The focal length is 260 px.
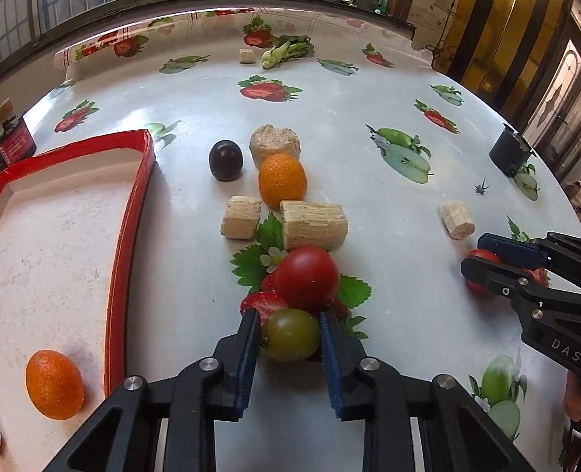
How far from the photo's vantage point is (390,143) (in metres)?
0.245

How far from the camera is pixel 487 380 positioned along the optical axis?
11.6cm

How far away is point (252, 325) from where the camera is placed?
0.337 ft

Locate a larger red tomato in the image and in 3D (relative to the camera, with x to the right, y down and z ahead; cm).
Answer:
(307, 277), at (0.8, 1.9, 11.9)

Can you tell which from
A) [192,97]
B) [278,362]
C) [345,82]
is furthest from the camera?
[345,82]

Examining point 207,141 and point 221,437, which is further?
point 207,141

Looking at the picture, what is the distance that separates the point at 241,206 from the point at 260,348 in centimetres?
7.6

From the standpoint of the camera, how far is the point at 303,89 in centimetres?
29.2

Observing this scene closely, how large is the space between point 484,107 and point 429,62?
256 mm

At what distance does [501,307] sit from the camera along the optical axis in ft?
0.494

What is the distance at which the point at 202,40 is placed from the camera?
374 millimetres

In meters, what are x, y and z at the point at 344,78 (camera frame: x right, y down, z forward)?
(0.085, -0.250, 0.344)

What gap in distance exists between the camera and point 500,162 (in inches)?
10.97

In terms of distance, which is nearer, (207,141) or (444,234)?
(444,234)

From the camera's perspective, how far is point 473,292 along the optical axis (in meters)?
0.155

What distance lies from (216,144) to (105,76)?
0.404 m

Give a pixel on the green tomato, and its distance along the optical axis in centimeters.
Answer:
[292,334], 10.4 centimeters

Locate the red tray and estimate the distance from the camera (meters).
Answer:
(133, 210), 0.128 meters

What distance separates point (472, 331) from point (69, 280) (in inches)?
10.76

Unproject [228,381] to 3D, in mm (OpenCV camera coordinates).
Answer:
(-20, 46, 71)
